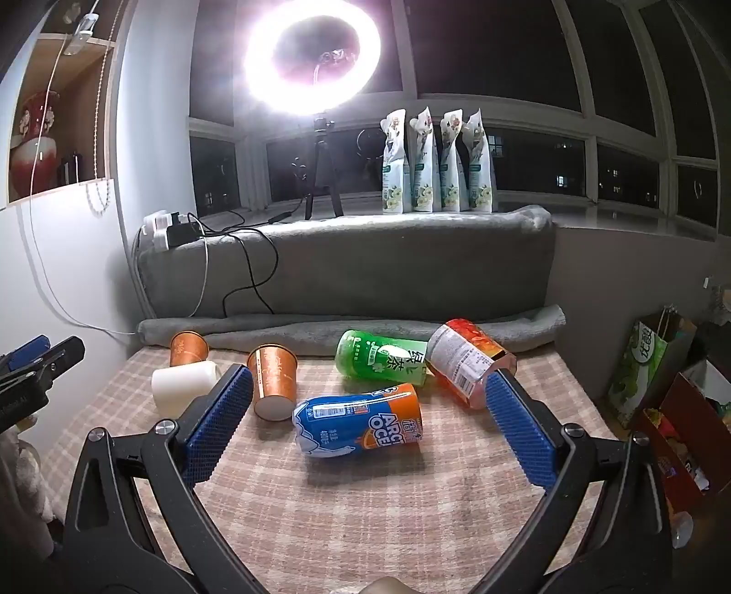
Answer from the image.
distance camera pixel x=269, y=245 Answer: 43.6 cm
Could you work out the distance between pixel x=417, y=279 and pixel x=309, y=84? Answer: 42.0 cm
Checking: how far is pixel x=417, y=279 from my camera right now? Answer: 43.3 cm
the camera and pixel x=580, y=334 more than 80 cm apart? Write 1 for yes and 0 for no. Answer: 0
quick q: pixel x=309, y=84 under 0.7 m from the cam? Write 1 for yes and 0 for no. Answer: 1
